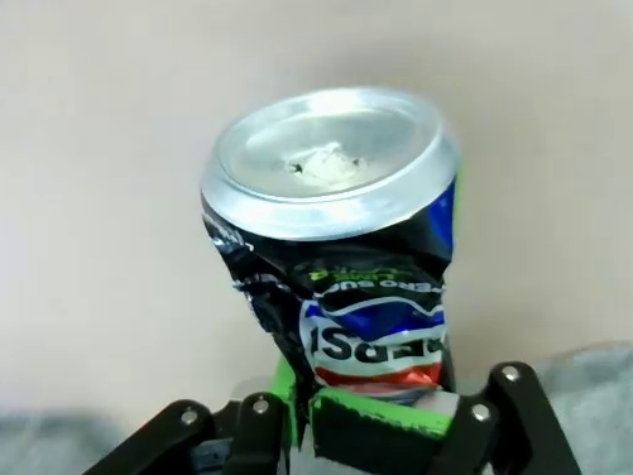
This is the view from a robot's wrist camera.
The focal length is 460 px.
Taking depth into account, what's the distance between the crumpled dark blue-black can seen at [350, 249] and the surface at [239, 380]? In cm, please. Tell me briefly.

Estimated: 21.9 cm.

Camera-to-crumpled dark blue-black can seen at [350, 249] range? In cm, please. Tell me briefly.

I'd say 10.0 cm.

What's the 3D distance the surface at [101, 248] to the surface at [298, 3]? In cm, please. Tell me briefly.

Roughly 18.8 cm.

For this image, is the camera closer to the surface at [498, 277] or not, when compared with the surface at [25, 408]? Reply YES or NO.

YES

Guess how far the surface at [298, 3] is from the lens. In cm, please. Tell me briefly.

It's roughly 21.5 cm from the lens.

